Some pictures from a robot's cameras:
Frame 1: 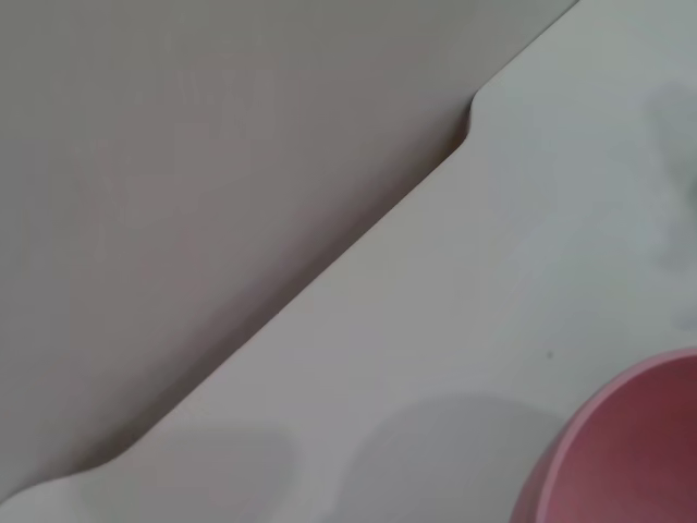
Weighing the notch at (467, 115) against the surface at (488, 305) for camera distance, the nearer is the surface at (488, 305).
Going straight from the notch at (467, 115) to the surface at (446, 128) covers 3.0 cm.
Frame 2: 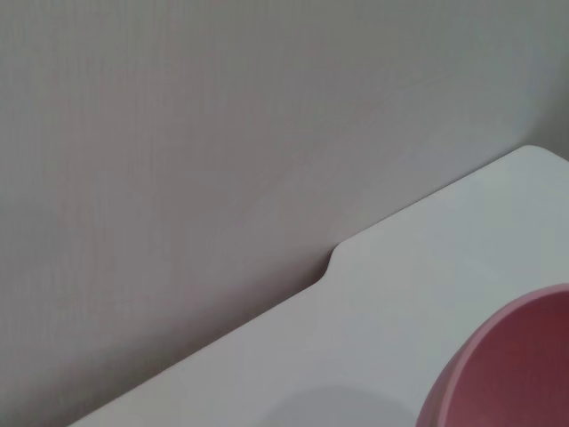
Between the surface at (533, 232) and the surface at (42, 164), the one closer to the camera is the surface at (42, 164).
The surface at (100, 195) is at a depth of 28.1 cm.
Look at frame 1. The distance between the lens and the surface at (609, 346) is 37.8 cm.
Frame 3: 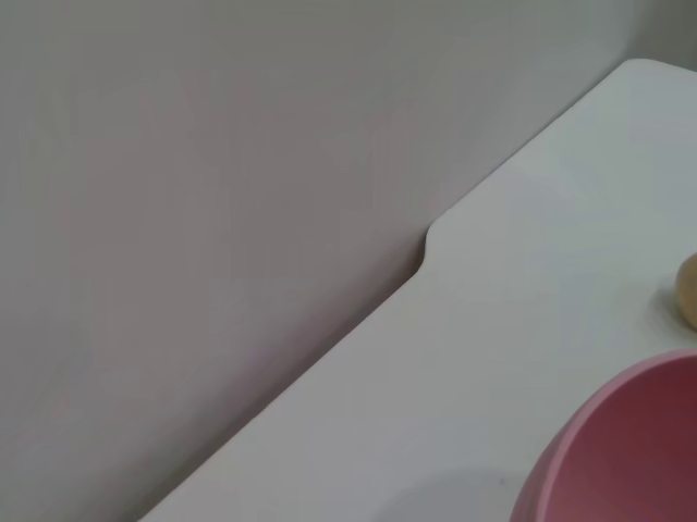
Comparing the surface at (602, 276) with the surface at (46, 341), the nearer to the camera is the surface at (46, 341).
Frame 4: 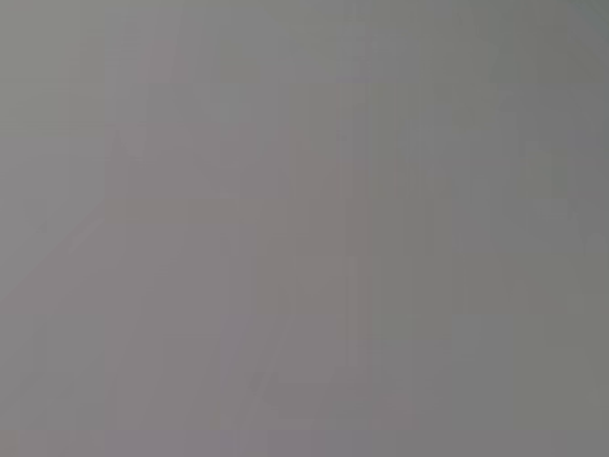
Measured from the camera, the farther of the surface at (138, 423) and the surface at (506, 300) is the surface at (506, 300).
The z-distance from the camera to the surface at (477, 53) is 61.8 cm.
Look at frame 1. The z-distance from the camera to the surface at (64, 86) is 22.1 cm.
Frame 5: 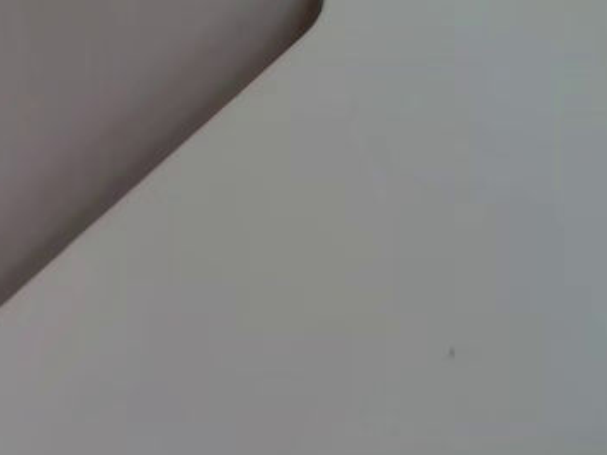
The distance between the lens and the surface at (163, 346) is 35.1 cm.
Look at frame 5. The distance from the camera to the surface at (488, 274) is 38.1 cm.
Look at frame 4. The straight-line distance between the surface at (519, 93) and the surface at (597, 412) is 20.3 cm.
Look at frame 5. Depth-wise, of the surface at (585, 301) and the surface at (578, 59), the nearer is the surface at (585, 301).
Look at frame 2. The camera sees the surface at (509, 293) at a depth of 49.1 cm.
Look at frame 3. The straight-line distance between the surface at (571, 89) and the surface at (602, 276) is 23.8 cm.
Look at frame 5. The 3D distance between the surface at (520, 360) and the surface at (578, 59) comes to 15.7 cm.
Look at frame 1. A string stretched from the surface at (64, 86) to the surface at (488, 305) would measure 26.2 cm.
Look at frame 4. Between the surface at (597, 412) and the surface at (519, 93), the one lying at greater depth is the surface at (519, 93).
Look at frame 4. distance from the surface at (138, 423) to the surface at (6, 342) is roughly 5.9 cm
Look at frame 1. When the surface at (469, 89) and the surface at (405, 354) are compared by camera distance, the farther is the surface at (469, 89).
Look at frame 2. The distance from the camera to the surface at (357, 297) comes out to 45.8 cm.
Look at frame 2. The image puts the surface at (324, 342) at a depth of 41.6 cm.
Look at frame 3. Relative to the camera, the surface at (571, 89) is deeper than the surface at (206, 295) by 28.2 cm.
